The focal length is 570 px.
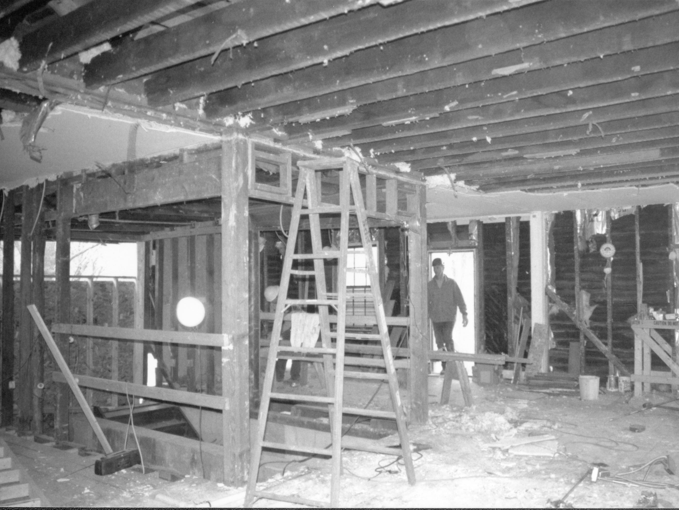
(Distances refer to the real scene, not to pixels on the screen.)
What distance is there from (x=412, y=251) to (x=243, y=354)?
2.47 metres

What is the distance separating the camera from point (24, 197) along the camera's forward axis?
6218mm

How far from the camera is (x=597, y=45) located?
2.94m

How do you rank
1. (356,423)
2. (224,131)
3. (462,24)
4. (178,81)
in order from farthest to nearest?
(356,423) → (224,131) → (178,81) → (462,24)

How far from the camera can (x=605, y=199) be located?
7407 mm

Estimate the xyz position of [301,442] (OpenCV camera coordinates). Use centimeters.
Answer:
(-43, 211, 643)

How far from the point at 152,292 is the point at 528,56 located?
8.07m

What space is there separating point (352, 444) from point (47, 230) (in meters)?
6.13

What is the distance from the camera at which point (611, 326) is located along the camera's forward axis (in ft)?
27.0

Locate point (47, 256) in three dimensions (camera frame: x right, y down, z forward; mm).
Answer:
(-7116, 41, 13842)

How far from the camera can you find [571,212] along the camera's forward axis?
28.0 ft

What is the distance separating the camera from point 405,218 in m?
5.85

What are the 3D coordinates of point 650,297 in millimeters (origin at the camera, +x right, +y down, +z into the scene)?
(4327, 588, 7927)

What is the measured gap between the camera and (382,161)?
211 inches

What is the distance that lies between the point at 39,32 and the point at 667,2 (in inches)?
121

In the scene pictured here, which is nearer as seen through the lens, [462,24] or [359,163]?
[462,24]

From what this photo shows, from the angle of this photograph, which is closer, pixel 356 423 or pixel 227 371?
pixel 227 371

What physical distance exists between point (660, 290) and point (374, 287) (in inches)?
230

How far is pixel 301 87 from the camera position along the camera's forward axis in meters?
3.46

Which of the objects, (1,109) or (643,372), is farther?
(643,372)

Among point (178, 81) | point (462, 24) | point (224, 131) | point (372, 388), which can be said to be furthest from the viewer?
point (372, 388)

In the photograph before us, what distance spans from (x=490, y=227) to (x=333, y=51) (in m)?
6.95

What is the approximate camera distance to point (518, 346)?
8.83 meters
